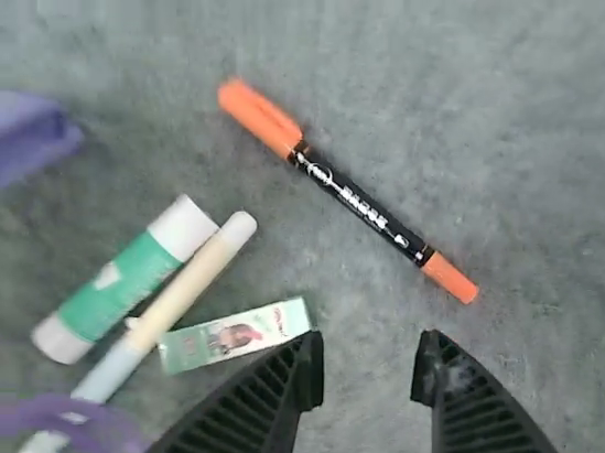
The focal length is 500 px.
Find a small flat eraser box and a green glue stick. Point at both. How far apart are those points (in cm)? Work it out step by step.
Small flat eraser box: at (233, 332), depth ≈ 19.6 cm
Green glue stick: at (127, 281), depth ≈ 19.5 cm
Difference across the image ≈ 4.6 cm
Depth difference = 19.6 - 19.5 = 0.1 cm
Distance = √(difference across the image² + depth difference²) = √(4.6² + 0.1²) = 4.6 cm
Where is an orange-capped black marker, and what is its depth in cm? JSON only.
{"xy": [347, 198], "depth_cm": 21.3}
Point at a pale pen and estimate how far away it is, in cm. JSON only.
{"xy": [166, 310], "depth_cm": 20.3}
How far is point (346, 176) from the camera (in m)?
0.224
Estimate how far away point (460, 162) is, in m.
0.227
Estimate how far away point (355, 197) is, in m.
0.213
